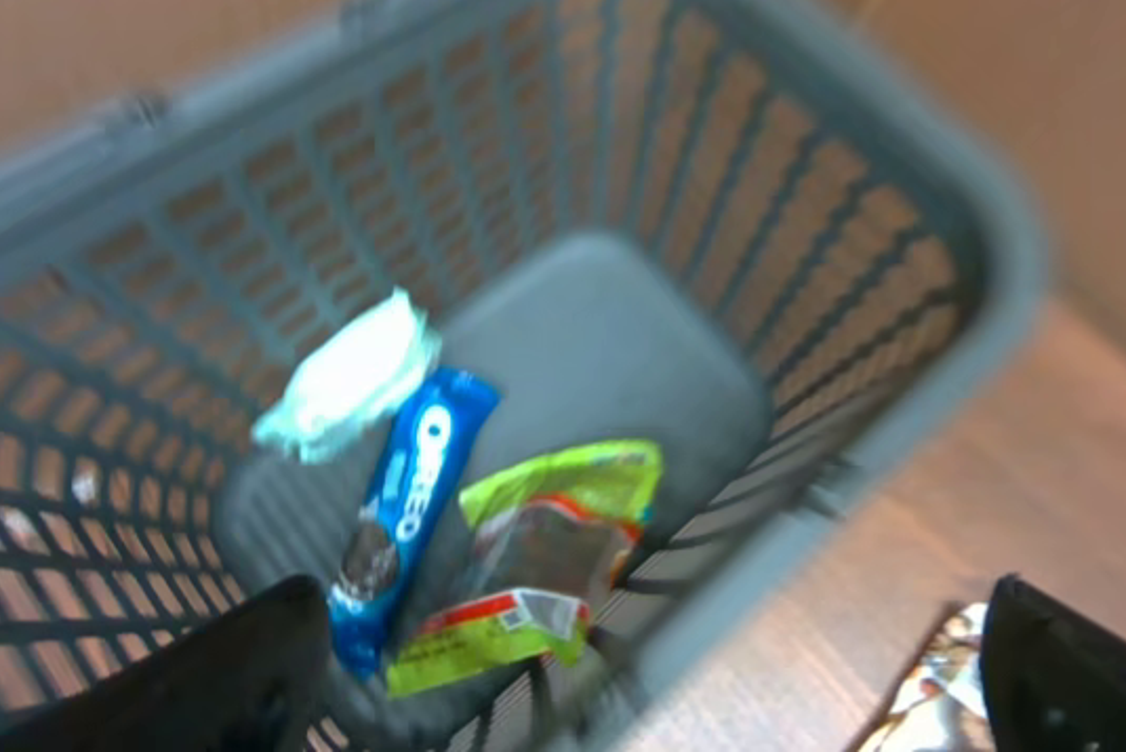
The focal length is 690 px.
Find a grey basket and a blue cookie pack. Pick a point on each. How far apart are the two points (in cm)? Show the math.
Grey basket: at (468, 131), depth ≈ 37.5 cm
Blue cookie pack: at (449, 405), depth ≈ 45.7 cm
Difference in the image plane ≈ 15.8 cm
Depth difference = 45.7 - 37.5 = 8.2 cm
Total distance = √(difference in the image plane² + depth difference²) = √(15.8² + 8.2²) = 17.8 cm
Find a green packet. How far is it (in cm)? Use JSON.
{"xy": [556, 510], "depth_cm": 40.7}
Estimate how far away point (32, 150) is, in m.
0.246
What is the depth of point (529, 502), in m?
0.417
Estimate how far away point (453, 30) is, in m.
0.320
